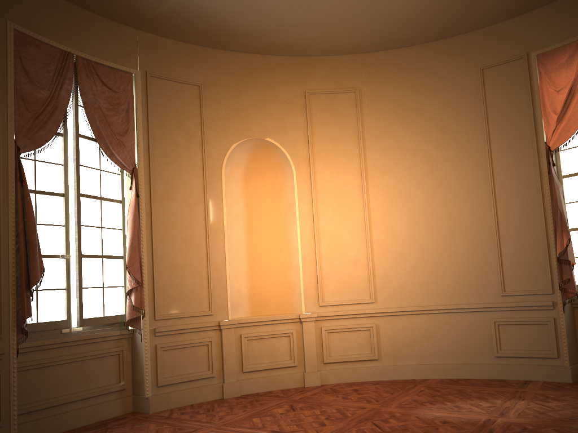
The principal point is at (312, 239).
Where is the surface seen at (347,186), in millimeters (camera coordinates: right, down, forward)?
(459, -693, 6502)

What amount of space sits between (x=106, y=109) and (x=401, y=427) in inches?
170

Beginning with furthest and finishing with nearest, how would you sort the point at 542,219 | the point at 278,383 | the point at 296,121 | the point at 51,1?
the point at 296,121 > the point at 278,383 > the point at 542,219 > the point at 51,1

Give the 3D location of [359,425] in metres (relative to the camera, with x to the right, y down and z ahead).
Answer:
(0.41, 1.61, 4.34)

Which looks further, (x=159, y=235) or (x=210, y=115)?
(x=210, y=115)

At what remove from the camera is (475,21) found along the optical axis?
6.02 meters

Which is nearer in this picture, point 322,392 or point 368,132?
point 322,392

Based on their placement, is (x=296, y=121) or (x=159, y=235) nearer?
(x=159, y=235)

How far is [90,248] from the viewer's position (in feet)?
16.8

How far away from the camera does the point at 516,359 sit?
19.1 ft

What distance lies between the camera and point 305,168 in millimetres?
6477

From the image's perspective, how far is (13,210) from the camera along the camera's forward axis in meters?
4.35

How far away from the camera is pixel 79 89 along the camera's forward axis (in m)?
5.11

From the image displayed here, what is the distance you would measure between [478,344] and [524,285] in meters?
0.89

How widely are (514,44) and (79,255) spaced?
5418mm

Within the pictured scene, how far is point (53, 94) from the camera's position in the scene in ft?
15.7

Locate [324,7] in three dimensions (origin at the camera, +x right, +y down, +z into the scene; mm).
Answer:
(140, -2553, 5489)

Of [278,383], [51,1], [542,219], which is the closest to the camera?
[51,1]

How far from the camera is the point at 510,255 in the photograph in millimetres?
5891

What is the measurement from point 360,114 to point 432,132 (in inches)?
37.6

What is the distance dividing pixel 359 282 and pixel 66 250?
11.1 ft

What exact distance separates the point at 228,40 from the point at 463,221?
3624 millimetres

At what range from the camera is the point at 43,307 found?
4.76 metres
